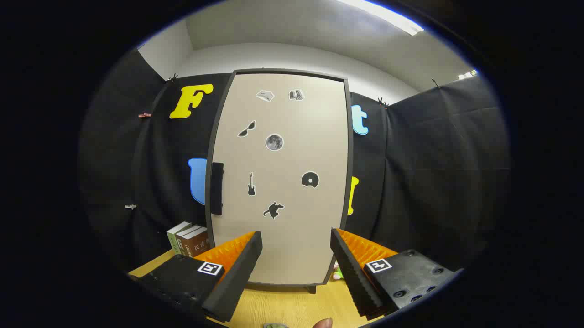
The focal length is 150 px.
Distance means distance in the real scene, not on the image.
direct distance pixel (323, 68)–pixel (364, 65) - 24.7 inches.
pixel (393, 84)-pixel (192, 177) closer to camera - Pixel (192, 177).
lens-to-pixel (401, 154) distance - 31.1 inches.
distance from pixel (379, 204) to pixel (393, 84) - 64.0 inches.
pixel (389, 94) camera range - 47.4 inches.
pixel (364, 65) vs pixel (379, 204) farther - Pixel (364, 65).
